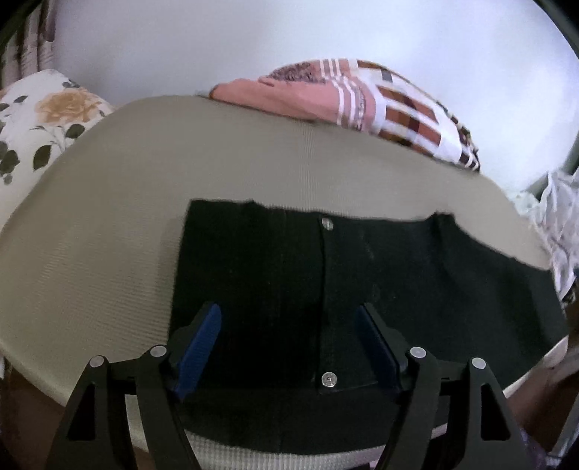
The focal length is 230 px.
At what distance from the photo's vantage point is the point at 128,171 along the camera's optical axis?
0.877ft

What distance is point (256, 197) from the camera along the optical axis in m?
0.270

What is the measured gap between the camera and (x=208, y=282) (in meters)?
0.142

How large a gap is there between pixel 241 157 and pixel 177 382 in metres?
0.311

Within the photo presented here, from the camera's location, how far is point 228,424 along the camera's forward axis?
0.343 ft

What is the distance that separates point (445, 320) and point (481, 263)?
0.150m

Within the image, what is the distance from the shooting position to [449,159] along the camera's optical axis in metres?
0.510

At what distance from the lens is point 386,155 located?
1.412 ft

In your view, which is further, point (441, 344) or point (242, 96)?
point (242, 96)

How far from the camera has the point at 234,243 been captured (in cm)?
16.5

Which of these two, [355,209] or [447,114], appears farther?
[447,114]

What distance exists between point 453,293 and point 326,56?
0.664m

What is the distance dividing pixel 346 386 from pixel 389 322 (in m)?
0.064

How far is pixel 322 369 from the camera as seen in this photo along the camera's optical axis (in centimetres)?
13.3

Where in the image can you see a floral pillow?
(36, 122)

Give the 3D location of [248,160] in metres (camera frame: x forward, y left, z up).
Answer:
(0.321, 0.059, 0.108)

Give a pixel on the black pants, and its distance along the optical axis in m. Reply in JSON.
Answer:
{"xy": [361, 290], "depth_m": 0.173}

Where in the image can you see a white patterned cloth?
(563,223)

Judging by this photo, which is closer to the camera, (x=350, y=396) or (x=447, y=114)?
(x=350, y=396)

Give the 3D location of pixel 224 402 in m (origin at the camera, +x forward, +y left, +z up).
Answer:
(0.110, 0.039, -0.101)
